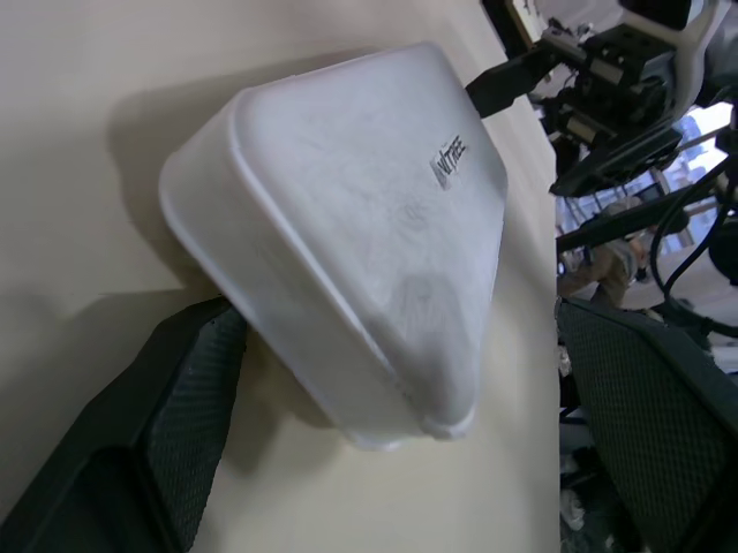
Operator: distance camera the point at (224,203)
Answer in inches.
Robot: around 3.0 in
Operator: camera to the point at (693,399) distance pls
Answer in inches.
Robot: around 2.4 in
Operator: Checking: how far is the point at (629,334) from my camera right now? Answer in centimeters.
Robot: around 7.5 cm
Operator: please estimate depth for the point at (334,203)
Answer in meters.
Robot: around 0.084 m
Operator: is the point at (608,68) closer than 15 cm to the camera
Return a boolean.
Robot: false
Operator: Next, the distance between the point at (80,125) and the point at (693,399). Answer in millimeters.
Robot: around 112 mm
